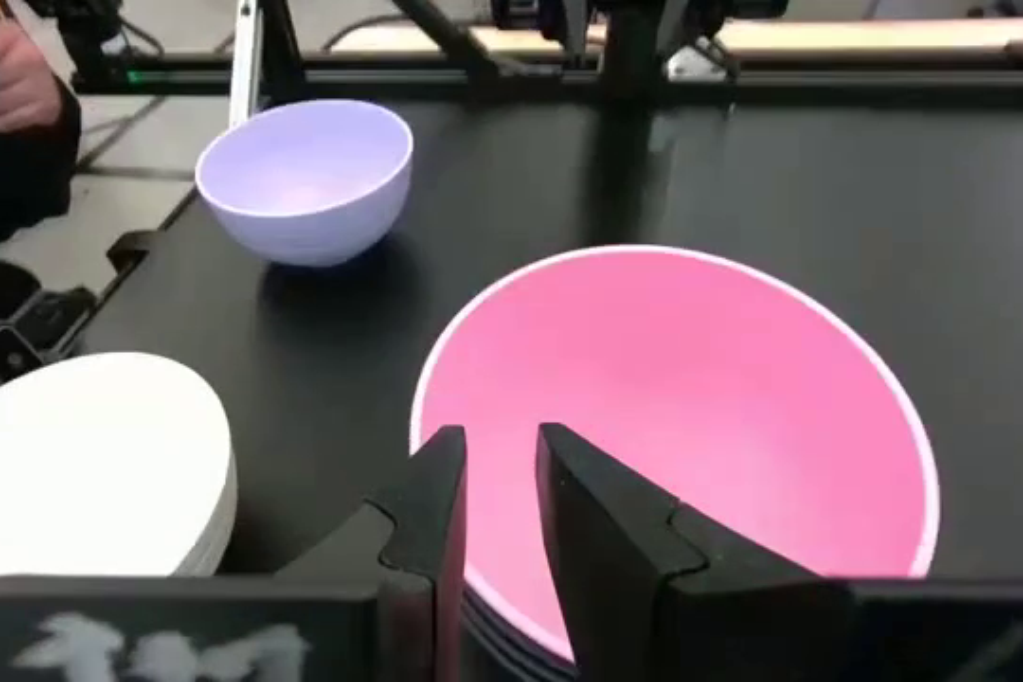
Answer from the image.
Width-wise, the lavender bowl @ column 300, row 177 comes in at 0.139 meters.
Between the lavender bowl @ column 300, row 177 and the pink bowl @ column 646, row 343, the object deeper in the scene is the lavender bowl.
